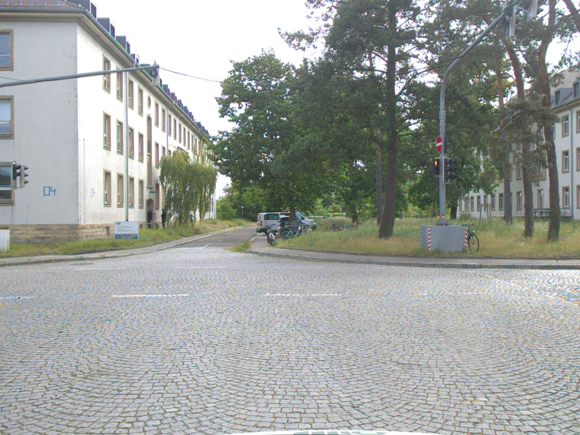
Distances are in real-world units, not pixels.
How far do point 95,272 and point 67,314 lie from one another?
7069 millimetres

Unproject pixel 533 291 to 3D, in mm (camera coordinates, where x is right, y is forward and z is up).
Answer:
(4887, 11610, -1412)

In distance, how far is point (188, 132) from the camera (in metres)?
70.4

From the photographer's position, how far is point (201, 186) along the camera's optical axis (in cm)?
5096

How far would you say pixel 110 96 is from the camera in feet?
126

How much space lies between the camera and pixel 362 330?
777 centimetres

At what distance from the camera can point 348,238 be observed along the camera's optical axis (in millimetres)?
28720

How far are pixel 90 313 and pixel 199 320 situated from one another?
205 centimetres

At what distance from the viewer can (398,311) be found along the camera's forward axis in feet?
30.9

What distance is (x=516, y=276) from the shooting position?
14143mm

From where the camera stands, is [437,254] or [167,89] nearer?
[437,254]

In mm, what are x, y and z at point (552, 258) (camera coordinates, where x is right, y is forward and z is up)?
(8791, 19360, -1314)

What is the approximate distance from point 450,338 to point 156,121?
160 ft

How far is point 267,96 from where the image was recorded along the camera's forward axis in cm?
4034

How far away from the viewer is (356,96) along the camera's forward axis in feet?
79.5

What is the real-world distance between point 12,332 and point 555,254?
1728 centimetres

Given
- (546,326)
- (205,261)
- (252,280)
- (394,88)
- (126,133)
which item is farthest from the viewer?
(126,133)

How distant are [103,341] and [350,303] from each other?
14.9 feet

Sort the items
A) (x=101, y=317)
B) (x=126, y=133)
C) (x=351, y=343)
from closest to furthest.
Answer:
(x=351, y=343) → (x=101, y=317) → (x=126, y=133)

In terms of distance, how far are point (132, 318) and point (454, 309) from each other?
516 cm

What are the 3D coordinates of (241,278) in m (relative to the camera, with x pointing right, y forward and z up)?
(-1.17, 14.10, -1.39)

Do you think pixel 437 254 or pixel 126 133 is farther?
pixel 126 133

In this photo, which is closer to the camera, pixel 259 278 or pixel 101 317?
pixel 101 317
